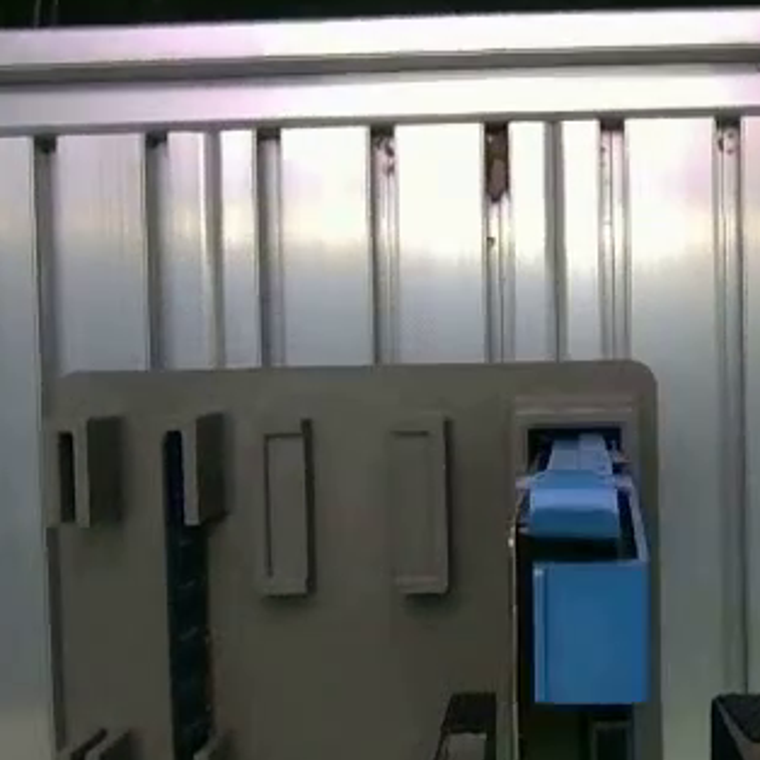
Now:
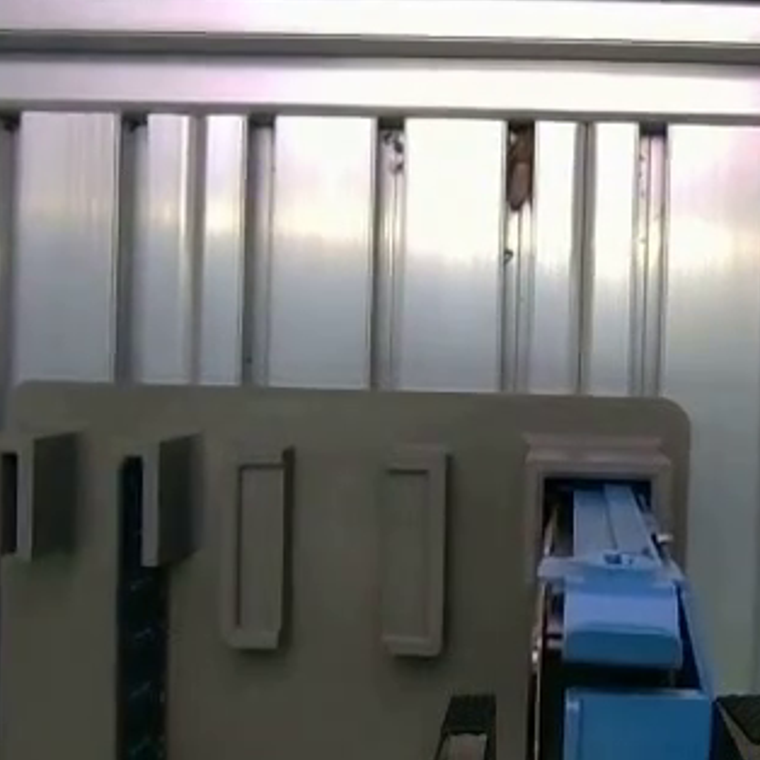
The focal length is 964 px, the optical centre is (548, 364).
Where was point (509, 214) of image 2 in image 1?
[490, 205]
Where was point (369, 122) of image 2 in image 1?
[362, 130]
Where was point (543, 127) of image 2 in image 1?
[515, 127]
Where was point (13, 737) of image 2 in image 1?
[77, 684]
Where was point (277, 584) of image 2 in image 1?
[302, 537]
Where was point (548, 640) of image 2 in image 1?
[519, 528]
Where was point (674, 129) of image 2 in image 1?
[630, 123]
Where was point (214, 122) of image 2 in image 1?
[226, 137]
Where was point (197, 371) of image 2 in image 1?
[222, 356]
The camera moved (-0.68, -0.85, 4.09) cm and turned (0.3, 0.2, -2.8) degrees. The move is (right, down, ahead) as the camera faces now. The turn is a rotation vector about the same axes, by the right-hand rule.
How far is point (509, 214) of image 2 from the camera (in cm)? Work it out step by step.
In image 1: (490, 205)
Lens distortion: small
With the camera's turn undone = (490, 205) rotated by (-0.3, -0.2, 2.8) degrees = (494, 207)
Disparity in x = 494 - 509 = -15 px
Pixels from centre = 494 - 548 = -54 px
Depth = (focal length * move right - pixels from centre * move ahead) / disparity = (964 * (-0.68) - (-54) * 4.09) / (-15) = (-655.52 - (-220.86)) / (-15) = -434.66 / (-15) = 29.0 cm
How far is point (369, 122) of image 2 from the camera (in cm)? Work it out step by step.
In image 1: (362, 130)
Lens distortion: small
With the camera's turn undone = (362, 130) rotated by (-0.3, -0.2, 2.8) degrees = (370, 126)
Disparity in y = 126 - 122 = 4 px, too small to triangulate
Estimated depth: about 29.5 cm
